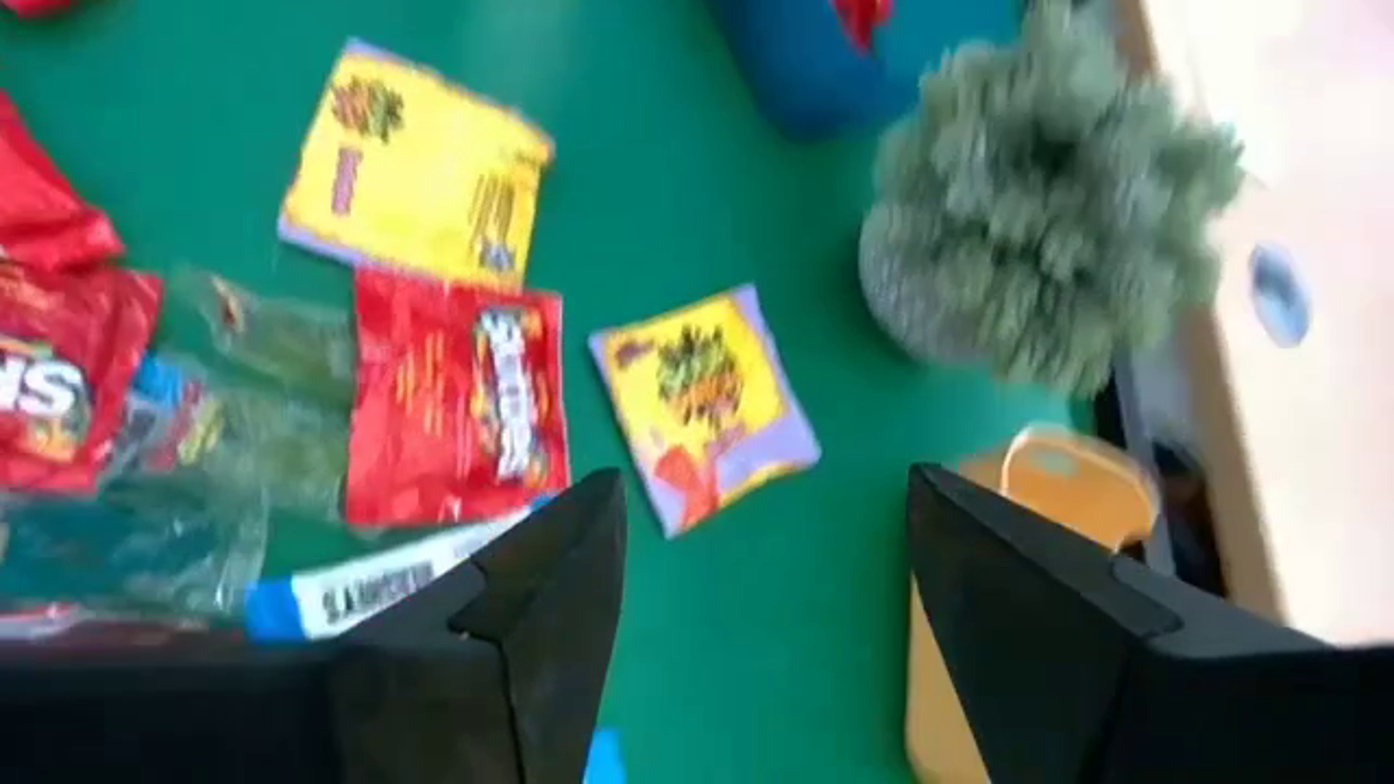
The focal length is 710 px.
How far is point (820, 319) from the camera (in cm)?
33.2
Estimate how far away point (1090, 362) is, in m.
0.29
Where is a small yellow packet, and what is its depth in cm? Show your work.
Location: (708, 403)
Endpoints: (667, 312), (743, 495)
Span in pixels = sqrt((743 - 667)**2 + (495 - 312)**2) = 198 px
True span ~ 7.9 cm
Distance from the camera = focal length * true span / span in pixels = 710 * 7.9 / 198 = 28.3 cm
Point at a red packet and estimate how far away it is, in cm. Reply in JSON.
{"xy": [484, 414], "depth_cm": 23.4}
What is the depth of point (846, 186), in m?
0.37
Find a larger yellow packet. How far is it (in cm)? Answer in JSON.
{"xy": [417, 175], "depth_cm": 24.7}
